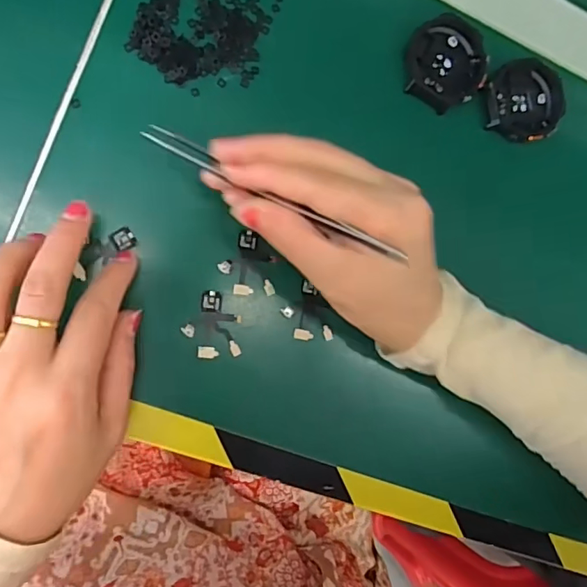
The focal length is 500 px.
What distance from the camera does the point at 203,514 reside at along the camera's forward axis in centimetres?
43.4

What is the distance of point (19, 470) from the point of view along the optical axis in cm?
19.6

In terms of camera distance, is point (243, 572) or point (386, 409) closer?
point (386, 409)

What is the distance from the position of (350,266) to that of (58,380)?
0.431 feet

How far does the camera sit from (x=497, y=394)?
0.268 metres

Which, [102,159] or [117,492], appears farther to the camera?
[117,492]

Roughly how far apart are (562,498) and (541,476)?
0.020 meters

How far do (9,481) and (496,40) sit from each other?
347 millimetres

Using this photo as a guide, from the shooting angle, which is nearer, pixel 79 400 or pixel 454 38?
pixel 79 400

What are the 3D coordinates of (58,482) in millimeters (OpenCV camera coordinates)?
(-100, 80, 207)

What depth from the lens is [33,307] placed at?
0.197 metres

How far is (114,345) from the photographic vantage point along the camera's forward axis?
0.759ft

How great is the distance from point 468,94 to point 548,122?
5.7cm

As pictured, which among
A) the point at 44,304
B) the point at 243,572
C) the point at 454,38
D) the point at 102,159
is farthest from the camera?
the point at 243,572

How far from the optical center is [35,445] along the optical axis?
195mm

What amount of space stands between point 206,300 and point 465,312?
0.434ft

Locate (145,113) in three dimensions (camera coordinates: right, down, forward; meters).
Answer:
(-0.080, -0.097, 0.259)

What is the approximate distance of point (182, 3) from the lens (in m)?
0.260

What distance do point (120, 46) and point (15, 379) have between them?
17.7 cm

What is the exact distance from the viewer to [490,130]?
0.316 m

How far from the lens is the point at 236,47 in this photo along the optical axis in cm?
26.8

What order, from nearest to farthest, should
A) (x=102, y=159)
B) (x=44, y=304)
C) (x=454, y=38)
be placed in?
(x=44, y=304) < (x=102, y=159) < (x=454, y=38)

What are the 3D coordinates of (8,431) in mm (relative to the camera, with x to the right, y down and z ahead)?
(-113, 54, 191)
